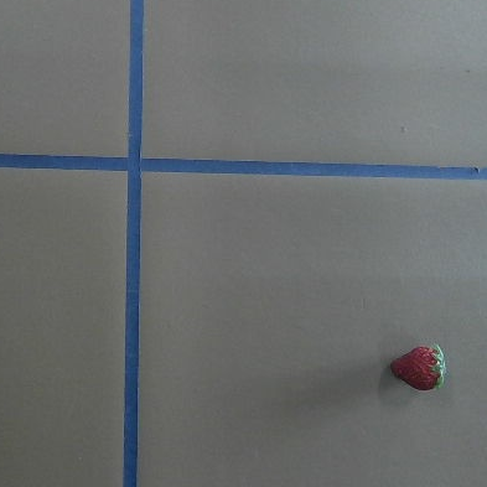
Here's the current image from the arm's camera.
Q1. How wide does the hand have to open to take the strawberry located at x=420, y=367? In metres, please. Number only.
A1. 0.033

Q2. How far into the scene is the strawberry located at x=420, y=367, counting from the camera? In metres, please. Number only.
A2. 0.411

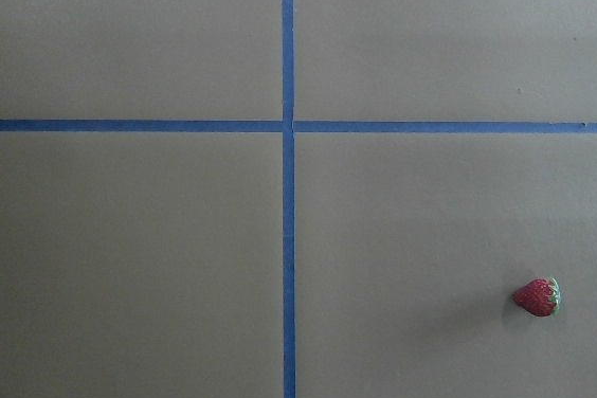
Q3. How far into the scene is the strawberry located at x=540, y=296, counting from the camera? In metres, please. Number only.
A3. 0.406

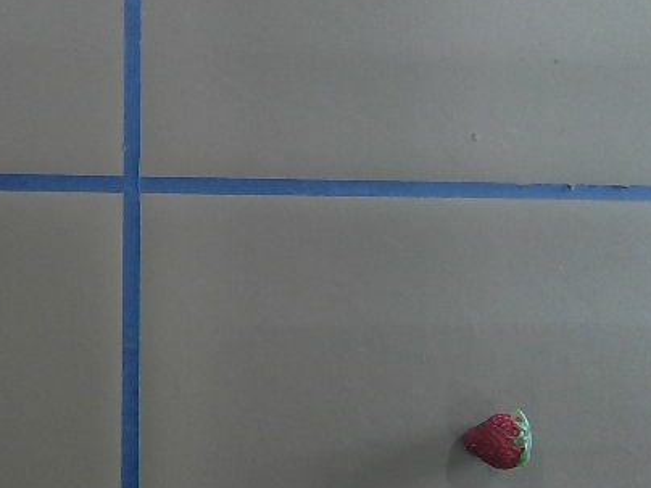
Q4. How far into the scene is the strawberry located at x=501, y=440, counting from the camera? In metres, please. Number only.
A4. 0.417

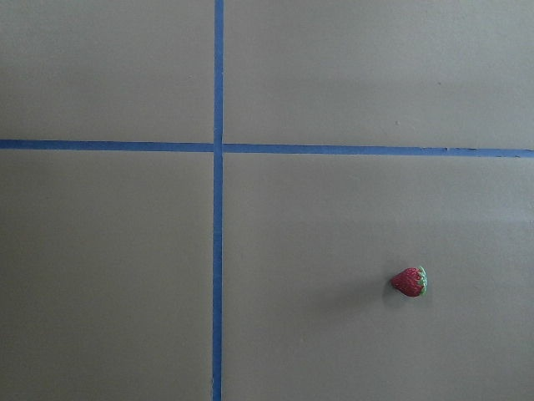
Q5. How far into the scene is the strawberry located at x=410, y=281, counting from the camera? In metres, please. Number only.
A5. 0.414

